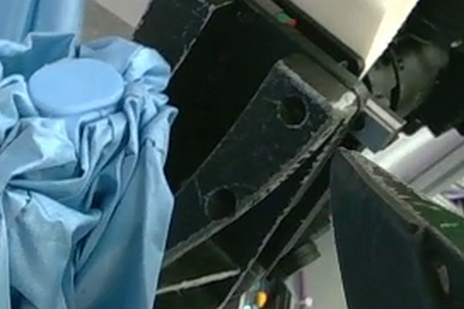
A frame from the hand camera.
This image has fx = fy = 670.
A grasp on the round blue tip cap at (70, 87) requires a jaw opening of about 21 mm.
